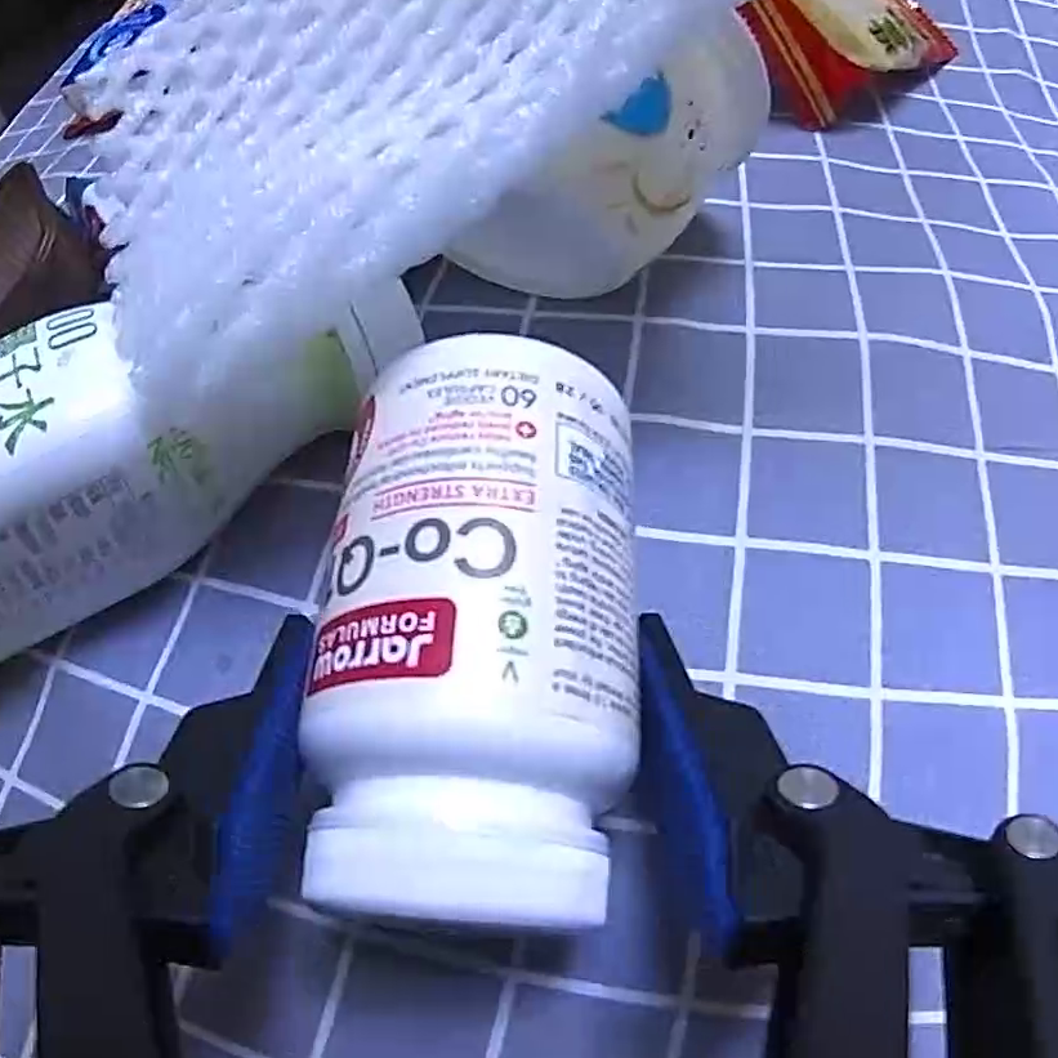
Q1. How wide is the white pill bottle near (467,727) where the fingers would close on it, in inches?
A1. about 1.6 in

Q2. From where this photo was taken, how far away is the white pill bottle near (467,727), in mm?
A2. about 84 mm

